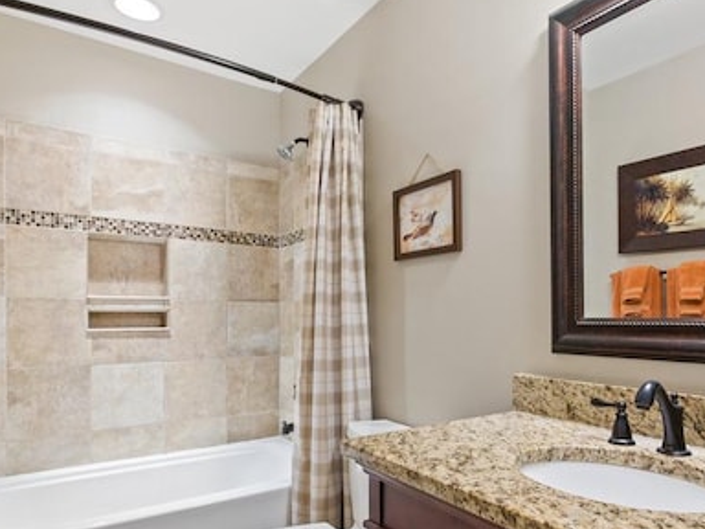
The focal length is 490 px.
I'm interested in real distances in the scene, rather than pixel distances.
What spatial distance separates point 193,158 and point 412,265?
1.54 metres

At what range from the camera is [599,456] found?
953mm

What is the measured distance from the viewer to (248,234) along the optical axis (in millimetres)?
2981

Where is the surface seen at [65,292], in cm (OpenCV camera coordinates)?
(-133, 15, 251)

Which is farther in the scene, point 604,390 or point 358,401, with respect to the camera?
point 358,401

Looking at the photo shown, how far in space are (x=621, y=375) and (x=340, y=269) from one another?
1243 millimetres

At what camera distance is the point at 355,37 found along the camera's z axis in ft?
7.81

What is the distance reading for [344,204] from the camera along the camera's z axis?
213 centimetres

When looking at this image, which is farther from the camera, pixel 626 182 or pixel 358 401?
pixel 358 401

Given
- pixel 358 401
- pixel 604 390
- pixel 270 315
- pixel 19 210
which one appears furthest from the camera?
pixel 270 315

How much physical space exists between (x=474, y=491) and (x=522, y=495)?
0.08 meters

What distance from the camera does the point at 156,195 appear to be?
2.75m

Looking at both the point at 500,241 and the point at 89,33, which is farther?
the point at 89,33

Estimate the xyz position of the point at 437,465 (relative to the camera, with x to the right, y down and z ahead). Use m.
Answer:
(0.16, 0.38, 0.87)

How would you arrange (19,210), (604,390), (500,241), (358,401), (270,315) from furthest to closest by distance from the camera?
1. (270,315)
2. (19,210)
3. (358,401)
4. (500,241)
5. (604,390)

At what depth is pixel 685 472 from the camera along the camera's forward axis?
830mm

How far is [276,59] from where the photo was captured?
277 centimetres

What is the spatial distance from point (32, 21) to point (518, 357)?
2.65 metres

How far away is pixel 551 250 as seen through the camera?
1327 mm

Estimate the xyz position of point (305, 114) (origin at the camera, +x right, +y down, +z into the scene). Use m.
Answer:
(-0.24, -0.83, 2.90)

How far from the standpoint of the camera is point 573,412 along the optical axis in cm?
120

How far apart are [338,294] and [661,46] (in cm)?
143

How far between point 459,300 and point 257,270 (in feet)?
5.24
